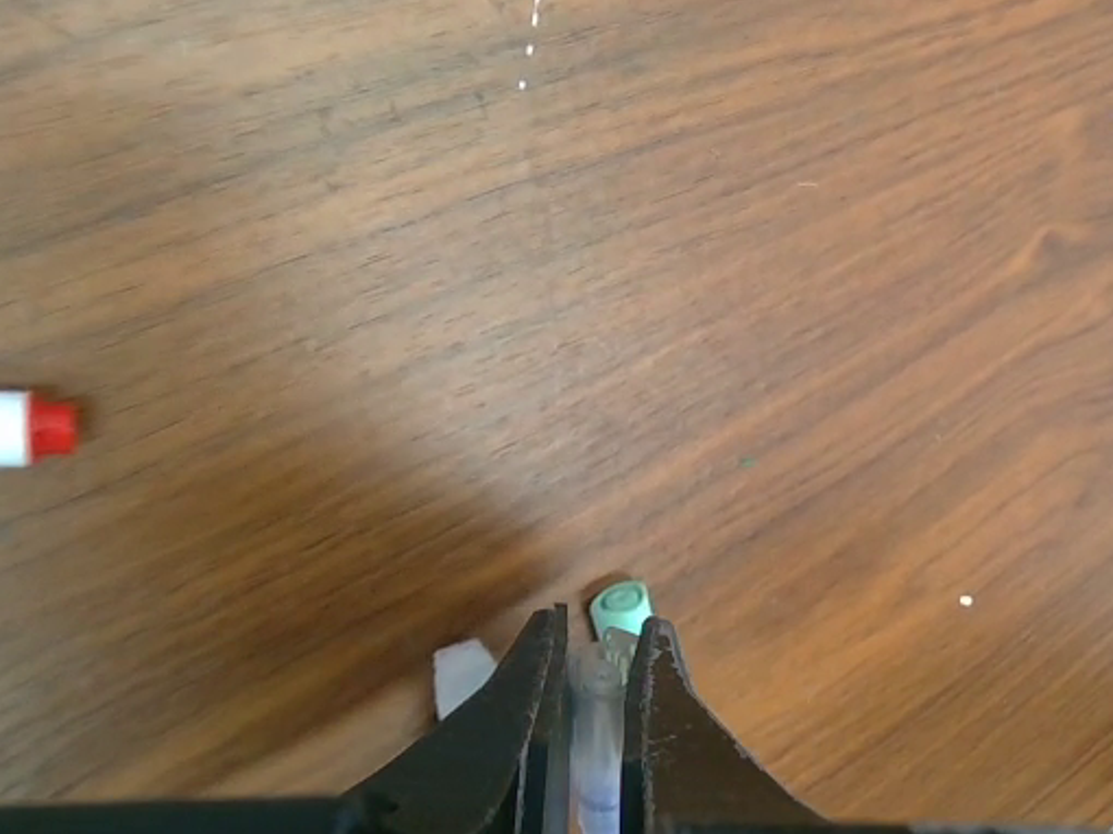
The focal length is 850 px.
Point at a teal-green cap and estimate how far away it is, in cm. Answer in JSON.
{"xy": [625, 605], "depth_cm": 17.2}
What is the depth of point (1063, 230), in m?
0.216
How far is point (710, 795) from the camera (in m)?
0.074
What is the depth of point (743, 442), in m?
0.183
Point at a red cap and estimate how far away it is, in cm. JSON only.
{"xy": [53, 420], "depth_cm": 11.2}
